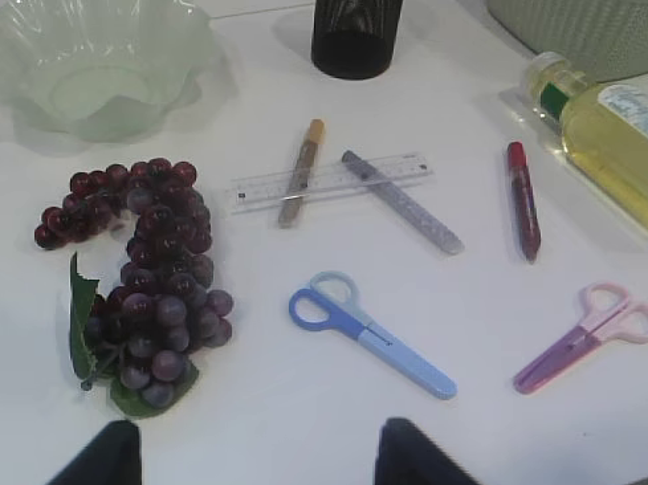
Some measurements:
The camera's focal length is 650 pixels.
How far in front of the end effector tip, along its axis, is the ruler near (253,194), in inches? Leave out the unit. 16.4
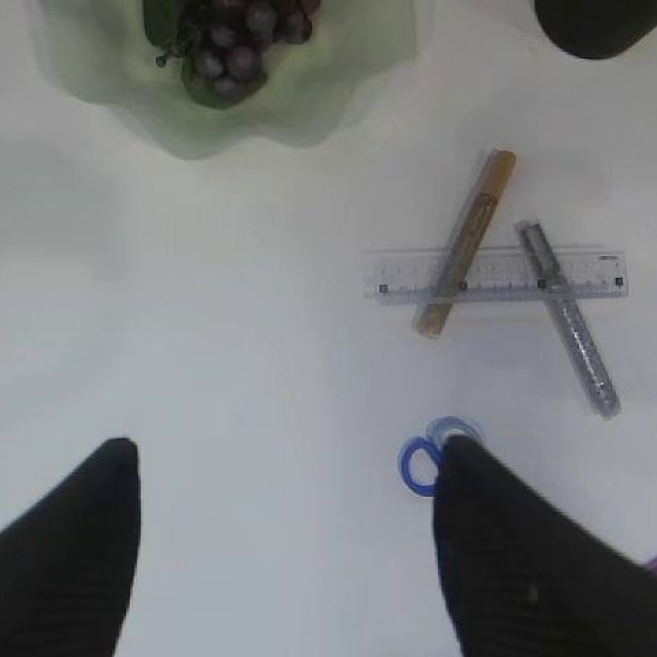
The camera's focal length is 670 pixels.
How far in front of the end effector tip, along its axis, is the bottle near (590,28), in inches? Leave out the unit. 14.4
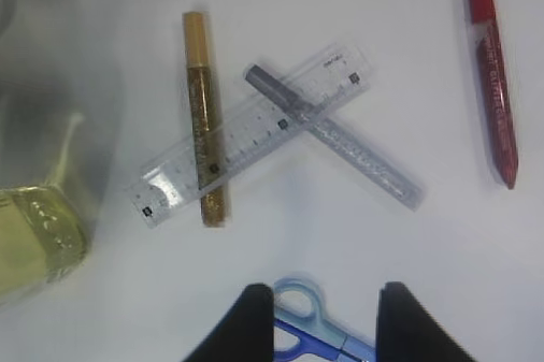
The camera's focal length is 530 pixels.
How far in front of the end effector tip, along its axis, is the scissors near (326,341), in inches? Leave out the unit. 6.8
